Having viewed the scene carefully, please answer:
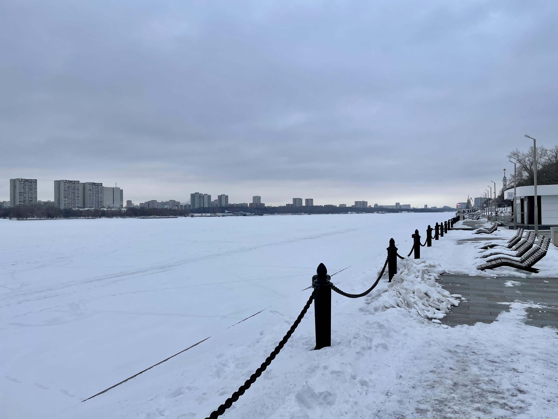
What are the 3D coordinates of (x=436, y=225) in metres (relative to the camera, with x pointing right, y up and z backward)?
(8.60, -0.87, -17.97)

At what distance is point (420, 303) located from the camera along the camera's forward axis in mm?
5691

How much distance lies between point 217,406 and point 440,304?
14.1ft

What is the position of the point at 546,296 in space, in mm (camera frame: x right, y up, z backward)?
(5230, -1709, -6434)

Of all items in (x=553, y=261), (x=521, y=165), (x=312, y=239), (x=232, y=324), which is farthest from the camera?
(x=521, y=165)

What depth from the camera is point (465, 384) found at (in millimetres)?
3307

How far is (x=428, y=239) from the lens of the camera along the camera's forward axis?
52.2ft

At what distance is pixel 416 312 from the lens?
213 inches

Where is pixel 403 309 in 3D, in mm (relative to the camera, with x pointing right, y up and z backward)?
(2041, -1631, -5375)

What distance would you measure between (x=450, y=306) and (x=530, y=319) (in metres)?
1.14

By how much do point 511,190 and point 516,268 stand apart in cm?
2758

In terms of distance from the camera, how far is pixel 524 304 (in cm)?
593

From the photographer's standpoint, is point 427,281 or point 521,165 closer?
point 427,281

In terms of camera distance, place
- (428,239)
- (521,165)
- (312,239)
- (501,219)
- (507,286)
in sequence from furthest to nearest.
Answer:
(521,165)
(501,219)
(312,239)
(428,239)
(507,286)

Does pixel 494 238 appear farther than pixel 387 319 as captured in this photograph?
Yes

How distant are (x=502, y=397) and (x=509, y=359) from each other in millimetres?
919

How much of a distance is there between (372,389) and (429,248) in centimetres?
1329

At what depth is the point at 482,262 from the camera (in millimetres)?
9930

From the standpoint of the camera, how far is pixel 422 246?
15508mm

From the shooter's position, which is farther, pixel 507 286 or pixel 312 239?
pixel 312 239

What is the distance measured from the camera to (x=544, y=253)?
29.4 feet

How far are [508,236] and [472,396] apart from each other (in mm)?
19875

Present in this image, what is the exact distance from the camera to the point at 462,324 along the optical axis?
497 centimetres
